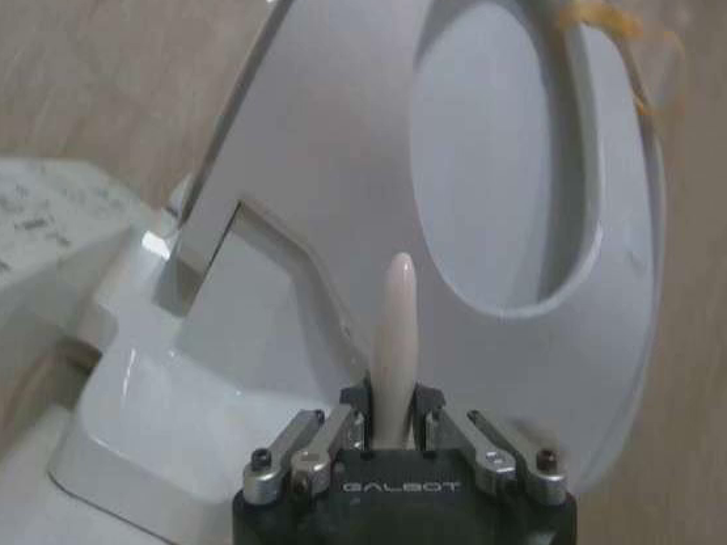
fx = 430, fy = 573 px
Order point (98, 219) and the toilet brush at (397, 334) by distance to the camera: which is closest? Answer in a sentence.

I'd say the toilet brush at (397, 334).

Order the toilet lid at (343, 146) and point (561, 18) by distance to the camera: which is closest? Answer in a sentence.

I'd say the toilet lid at (343, 146).

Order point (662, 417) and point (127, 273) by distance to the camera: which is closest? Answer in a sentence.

I'd say point (127, 273).

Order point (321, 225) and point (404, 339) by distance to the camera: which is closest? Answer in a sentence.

I'd say point (404, 339).

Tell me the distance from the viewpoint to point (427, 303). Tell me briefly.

About 31.1 cm.

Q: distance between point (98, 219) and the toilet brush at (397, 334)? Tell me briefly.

Best guess: 19.6 cm.

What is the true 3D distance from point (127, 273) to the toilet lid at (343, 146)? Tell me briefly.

15.3 cm

